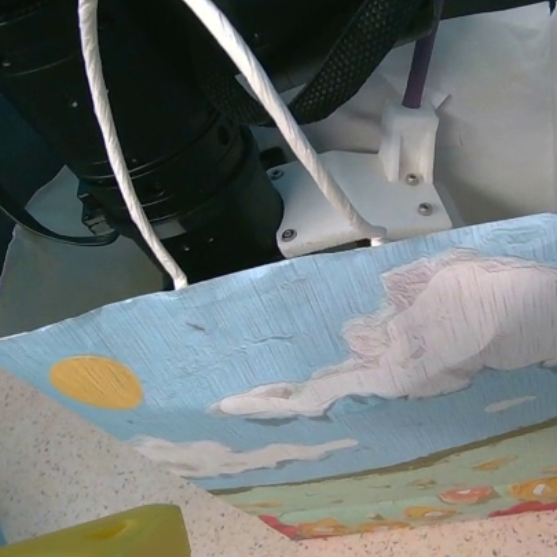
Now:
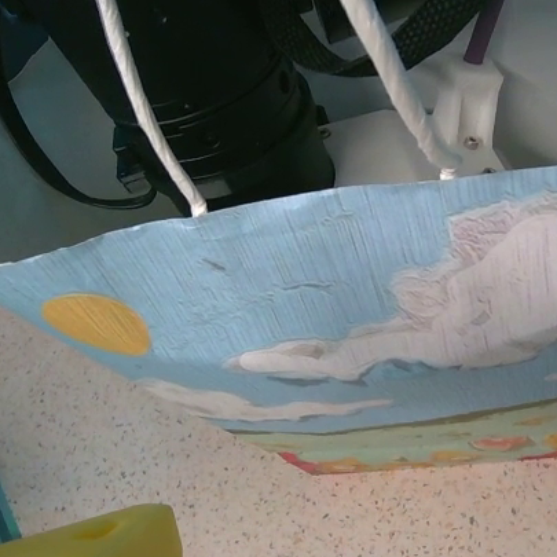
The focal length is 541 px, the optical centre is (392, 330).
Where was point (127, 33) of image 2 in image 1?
moved
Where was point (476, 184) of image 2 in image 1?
moved
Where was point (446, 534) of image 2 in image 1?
out of view
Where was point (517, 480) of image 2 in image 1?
[498, 523]
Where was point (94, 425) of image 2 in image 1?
[96, 473]
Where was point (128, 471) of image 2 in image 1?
hidden
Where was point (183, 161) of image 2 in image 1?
moved
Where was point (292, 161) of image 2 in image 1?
moved
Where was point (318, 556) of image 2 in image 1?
out of view
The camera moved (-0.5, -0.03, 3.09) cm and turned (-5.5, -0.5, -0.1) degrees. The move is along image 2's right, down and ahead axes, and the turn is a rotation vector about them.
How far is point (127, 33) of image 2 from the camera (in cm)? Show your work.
Match in image 1: it moved, so can't triangulate
Depth by eye ~ 12.5 cm
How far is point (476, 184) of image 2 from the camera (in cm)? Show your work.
Match in image 1: it moved, so can't triangulate
Depth by eye ~ 11.9 cm
